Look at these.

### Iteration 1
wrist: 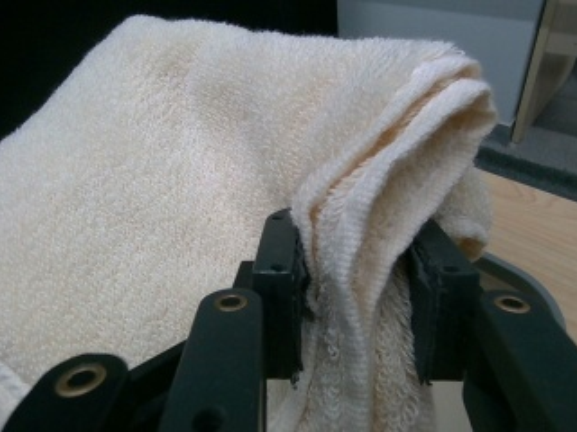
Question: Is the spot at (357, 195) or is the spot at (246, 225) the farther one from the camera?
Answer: The spot at (246, 225) is deeper.


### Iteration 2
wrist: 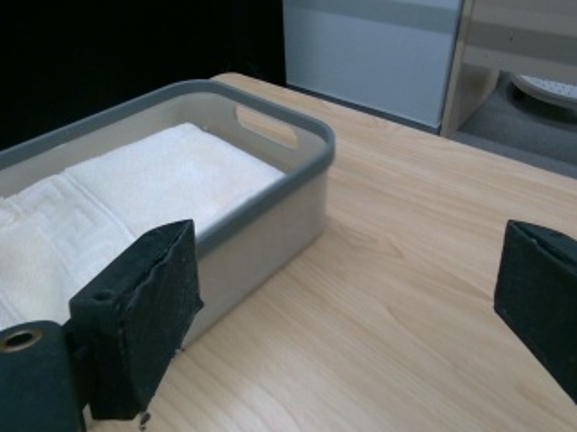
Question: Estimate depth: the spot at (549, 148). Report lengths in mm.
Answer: 1364mm from the camera.

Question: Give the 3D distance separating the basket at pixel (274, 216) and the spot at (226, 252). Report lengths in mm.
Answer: 42mm or so.

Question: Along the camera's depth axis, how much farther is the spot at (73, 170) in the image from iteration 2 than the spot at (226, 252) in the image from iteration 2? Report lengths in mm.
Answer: Roughly 82mm.

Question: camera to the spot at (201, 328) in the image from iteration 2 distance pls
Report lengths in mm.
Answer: About 265mm.

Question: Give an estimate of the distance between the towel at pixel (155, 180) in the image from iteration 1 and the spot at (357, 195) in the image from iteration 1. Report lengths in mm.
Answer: Best guess: 83mm.

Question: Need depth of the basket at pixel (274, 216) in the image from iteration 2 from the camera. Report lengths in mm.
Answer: I'd say 263mm.

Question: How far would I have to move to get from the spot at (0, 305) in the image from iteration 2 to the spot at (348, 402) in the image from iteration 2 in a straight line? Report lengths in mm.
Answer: About 217mm.

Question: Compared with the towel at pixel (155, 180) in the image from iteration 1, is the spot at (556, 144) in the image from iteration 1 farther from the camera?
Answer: Yes.

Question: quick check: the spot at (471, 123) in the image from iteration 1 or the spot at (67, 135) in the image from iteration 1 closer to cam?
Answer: The spot at (471, 123) in the image from iteration 1 is the nearer one.

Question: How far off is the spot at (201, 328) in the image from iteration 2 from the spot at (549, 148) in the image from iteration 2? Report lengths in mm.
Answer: Approximately 1526mm.

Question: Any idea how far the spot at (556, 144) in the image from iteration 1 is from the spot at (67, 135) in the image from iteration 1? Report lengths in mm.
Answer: About 1465mm.

